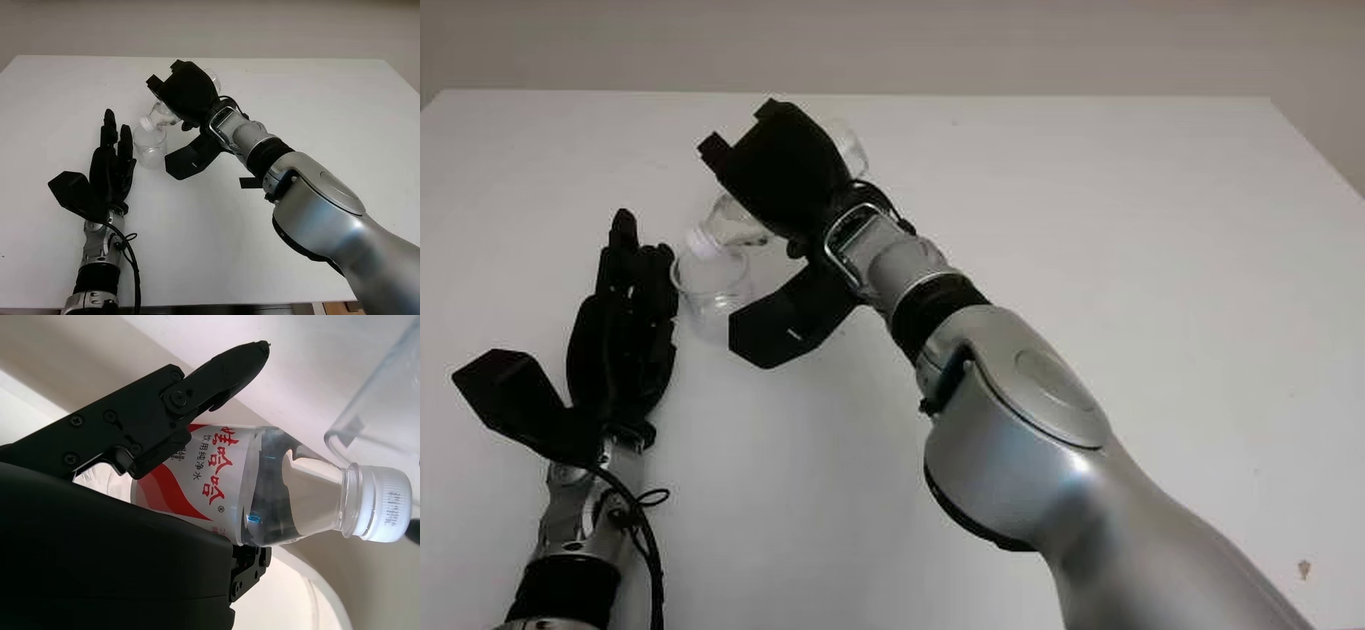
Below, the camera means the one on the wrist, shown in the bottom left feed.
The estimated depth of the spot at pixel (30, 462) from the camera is 6.4 cm.
